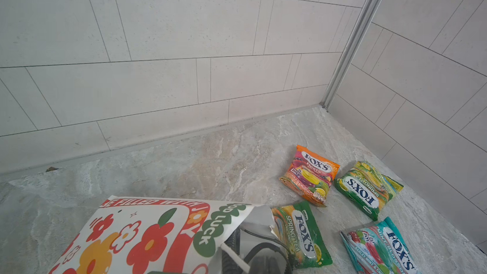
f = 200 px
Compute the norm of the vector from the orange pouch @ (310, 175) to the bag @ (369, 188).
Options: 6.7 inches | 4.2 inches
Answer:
6.7 inches
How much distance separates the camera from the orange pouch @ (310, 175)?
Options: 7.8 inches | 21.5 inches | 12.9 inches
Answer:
21.5 inches
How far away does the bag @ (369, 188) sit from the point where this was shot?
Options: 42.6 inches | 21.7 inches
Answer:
21.7 inches
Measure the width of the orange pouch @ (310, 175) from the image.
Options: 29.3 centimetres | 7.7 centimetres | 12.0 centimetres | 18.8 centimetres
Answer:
12.0 centimetres
